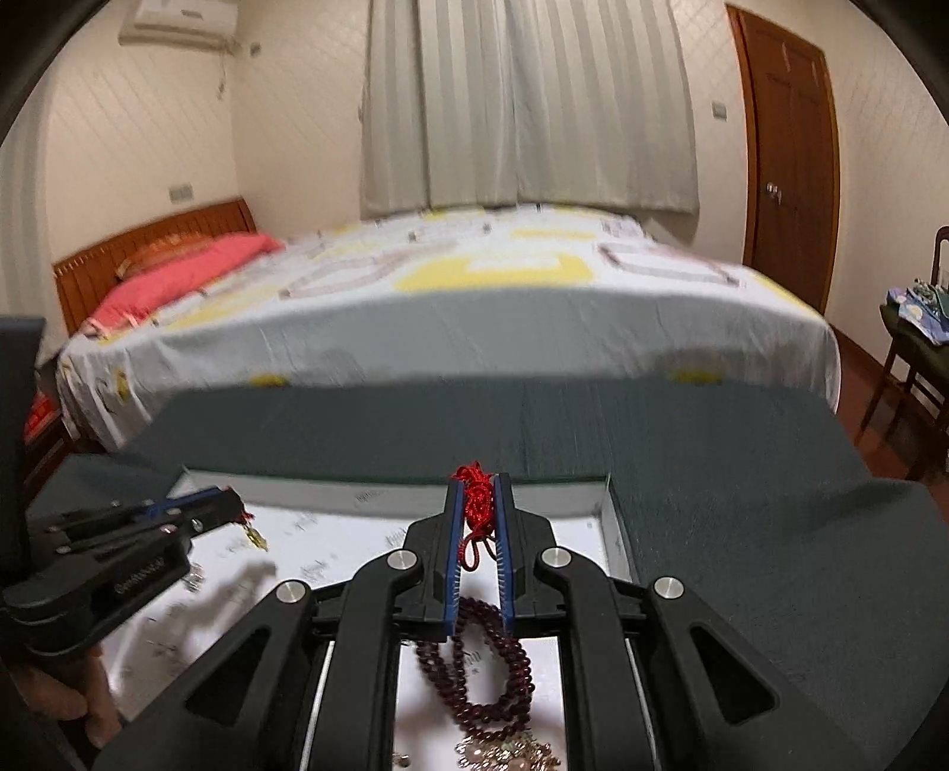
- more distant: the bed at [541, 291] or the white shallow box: the bed
